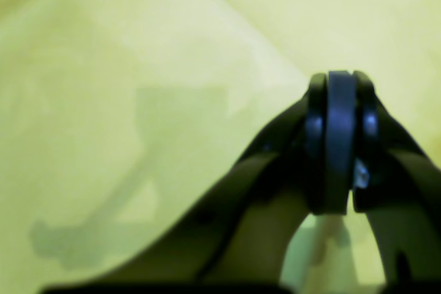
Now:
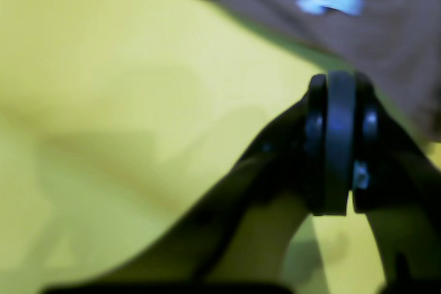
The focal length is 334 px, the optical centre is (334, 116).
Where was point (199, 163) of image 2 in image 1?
hidden
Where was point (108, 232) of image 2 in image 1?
hidden
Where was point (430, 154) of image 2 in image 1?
out of view
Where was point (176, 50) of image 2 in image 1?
out of view
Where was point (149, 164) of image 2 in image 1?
hidden
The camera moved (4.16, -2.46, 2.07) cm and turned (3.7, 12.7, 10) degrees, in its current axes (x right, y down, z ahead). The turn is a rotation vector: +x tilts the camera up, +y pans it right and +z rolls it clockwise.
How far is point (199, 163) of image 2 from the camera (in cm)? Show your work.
In image 1: hidden, so can't triangulate
Depth by eye ≈ 17.8 cm
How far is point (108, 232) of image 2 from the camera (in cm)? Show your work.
In image 1: hidden, so can't triangulate
Depth by eye ≈ 15.6 cm
